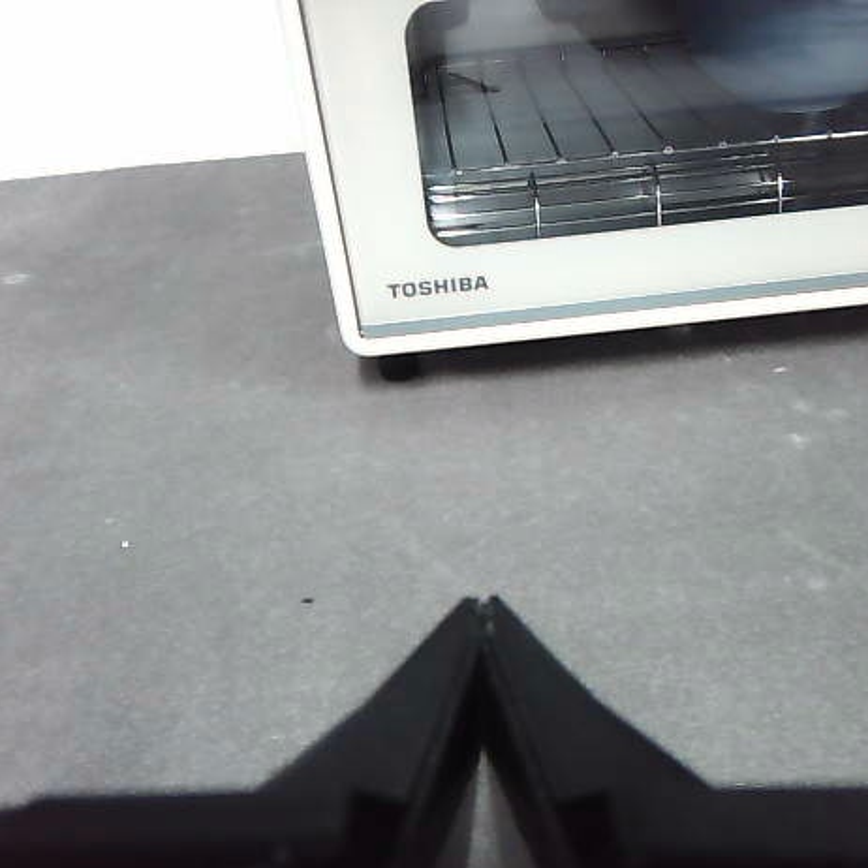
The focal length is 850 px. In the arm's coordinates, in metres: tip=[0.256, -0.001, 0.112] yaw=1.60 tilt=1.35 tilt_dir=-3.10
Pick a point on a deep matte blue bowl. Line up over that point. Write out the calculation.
Deep matte blue bowl: at (795, 47)
Spot straight below the gripper: below the image
Error right in the image ≈ 0.119 m
Error up in the image ≈ 0.244 m
Image right, in the arm's axes = (cos(yaw), sin(yaw)) = (cos(1.60), sin(1.60)) = (-0.029, 1.000)
Image up, in the arm's axes = (-sin(yaw), cos(yaw)) = (-1.000, -0.029)
Move = error right * image right + error up * image up = 0.119 * (-0.029, 1.000) + 0.244 * (-1.000, -0.029) = (-0.247, 0.112) m
Goal = tip + move = (0.256, -0.001) + (-0.247, 0.112) = (0.009, 0.111) m
Length of the move = sqrt((-0.247)^2 + 0.112^2) = 0.271 m
Already lined up (within 0.02 m)? 0.271 >= 0.02, so no
